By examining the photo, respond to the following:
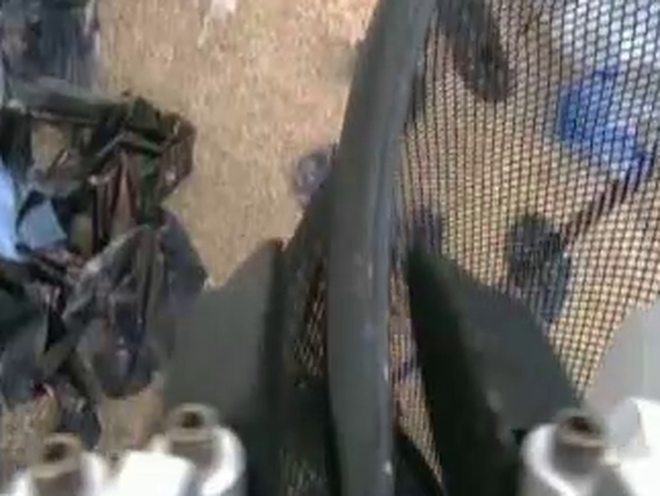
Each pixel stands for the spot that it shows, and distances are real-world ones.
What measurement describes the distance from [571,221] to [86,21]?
1.203 feet

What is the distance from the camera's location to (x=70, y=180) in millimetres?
342

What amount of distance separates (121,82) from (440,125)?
0.766ft

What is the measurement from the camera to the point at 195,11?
16.82 inches

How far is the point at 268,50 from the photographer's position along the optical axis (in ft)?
1.467

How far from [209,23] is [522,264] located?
0.253m

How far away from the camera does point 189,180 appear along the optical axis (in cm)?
38.8

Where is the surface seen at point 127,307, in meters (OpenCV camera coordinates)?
(-0.103, 0.023, 0.333)

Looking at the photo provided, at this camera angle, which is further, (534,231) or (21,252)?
(534,231)

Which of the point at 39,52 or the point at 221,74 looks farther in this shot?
the point at 221,74

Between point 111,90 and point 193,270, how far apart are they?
9.3cm

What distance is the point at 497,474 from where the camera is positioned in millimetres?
88

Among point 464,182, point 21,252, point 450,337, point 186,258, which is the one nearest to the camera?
point 450,337

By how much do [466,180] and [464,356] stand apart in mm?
401

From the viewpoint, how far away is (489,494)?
0.091m

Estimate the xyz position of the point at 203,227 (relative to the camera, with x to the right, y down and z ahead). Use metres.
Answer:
(-0.073, -0.009, 0.383)

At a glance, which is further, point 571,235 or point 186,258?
point 571,235

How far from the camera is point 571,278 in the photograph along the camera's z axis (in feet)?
1.652

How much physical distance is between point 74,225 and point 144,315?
49 millimetres

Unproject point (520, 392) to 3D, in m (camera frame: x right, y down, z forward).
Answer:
(0.027, 0.016, 0.095)

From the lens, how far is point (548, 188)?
526 mm

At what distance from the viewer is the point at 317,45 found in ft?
1.540

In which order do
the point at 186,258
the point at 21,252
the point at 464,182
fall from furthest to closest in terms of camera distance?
the point at 464,182 → the point at 186,258 → the point at 21,252
